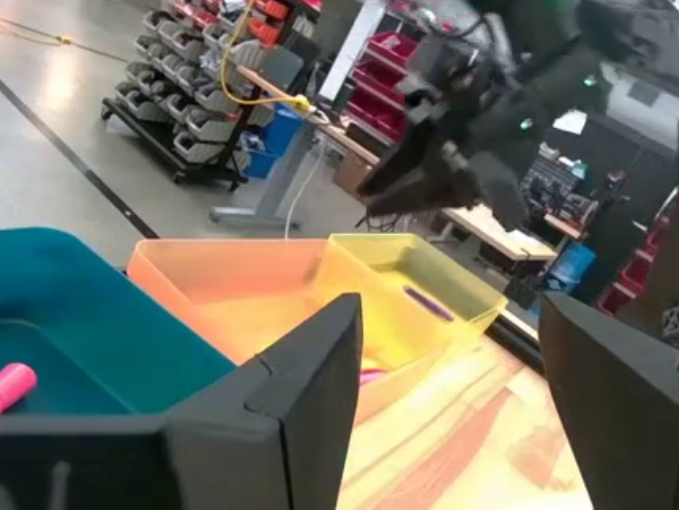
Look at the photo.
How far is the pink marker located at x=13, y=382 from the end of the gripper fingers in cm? 27.5
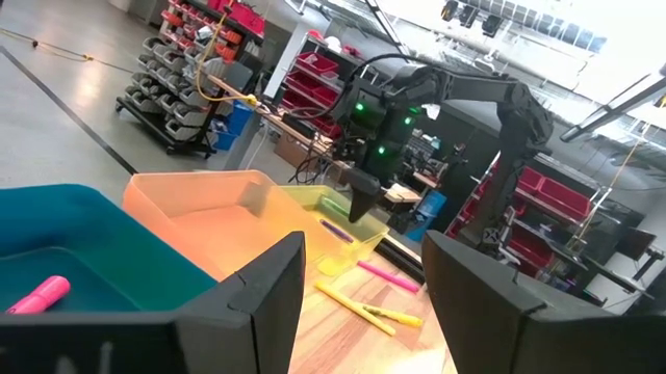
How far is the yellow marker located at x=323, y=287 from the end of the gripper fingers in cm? 41.5
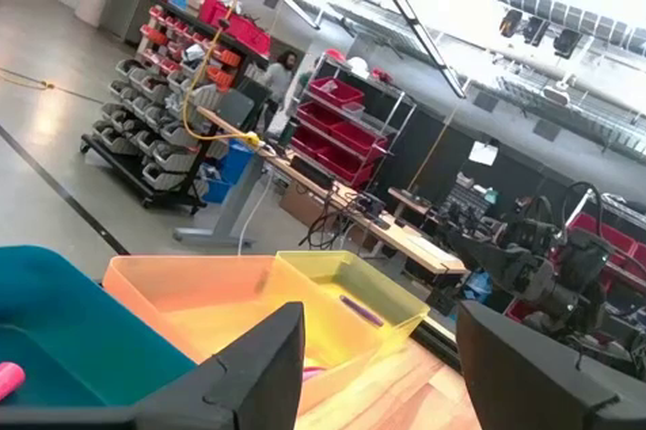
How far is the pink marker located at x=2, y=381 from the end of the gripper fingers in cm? 27.5
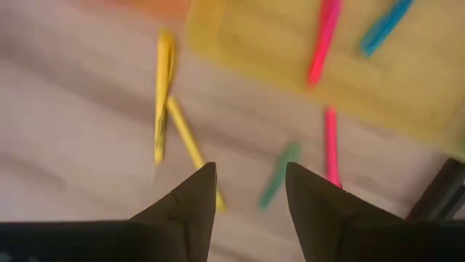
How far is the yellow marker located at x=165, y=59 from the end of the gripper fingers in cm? 17.1
